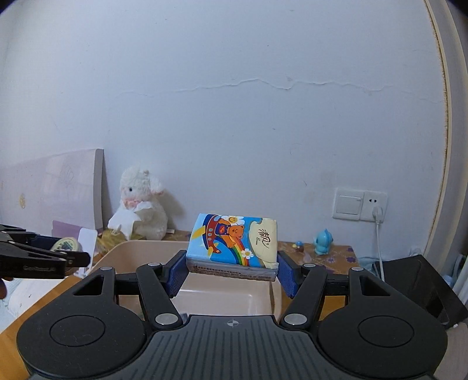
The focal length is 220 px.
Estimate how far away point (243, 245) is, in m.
0.131
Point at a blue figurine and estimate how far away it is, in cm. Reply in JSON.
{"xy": [324, 239], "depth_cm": 53.6}
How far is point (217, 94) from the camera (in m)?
0.539
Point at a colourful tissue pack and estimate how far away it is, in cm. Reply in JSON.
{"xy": [228, 245], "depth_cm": 13.1}
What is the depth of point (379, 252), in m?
0.565
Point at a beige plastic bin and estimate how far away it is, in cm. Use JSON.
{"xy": [207, 294], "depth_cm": 41.0}
